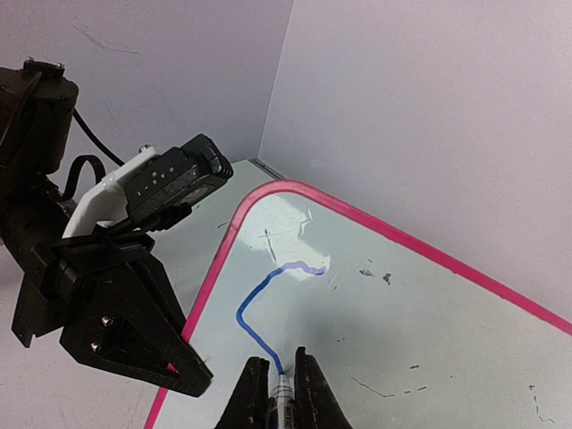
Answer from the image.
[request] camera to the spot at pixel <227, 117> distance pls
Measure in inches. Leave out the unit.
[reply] 24.3
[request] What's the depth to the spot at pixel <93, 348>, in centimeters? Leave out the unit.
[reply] 13.5
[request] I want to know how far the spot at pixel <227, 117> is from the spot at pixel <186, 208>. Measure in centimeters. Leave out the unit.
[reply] 50.3
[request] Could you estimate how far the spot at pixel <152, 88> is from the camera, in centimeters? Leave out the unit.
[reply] 45.6
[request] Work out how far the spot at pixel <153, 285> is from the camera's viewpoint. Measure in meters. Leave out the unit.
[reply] 0.161
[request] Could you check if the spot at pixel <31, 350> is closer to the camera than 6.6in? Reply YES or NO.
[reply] NO.
